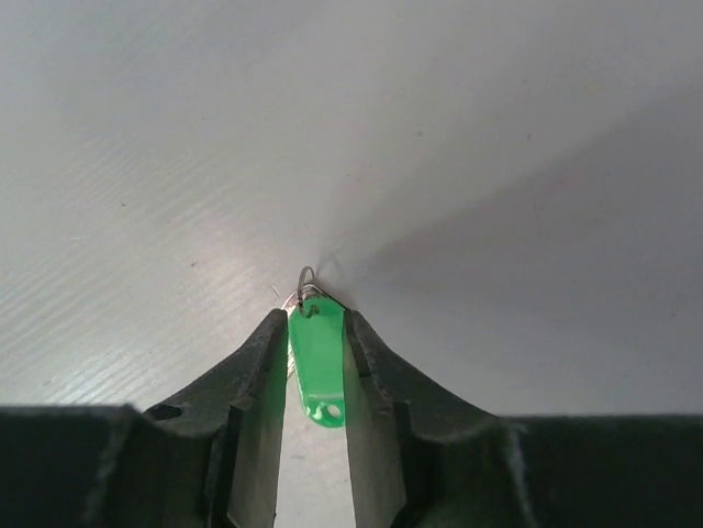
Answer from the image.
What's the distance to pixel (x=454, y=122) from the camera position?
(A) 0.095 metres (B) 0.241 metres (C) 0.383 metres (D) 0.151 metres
(D)
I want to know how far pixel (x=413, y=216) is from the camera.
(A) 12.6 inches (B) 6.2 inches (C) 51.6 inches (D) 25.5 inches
(B)
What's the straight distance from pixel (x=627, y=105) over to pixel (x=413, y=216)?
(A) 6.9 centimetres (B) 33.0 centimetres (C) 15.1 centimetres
(A)
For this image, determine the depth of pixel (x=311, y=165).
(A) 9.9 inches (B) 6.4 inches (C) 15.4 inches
(B)
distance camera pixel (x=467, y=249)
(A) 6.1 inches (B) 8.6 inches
(A)
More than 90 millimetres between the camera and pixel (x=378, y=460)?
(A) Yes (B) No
(B)
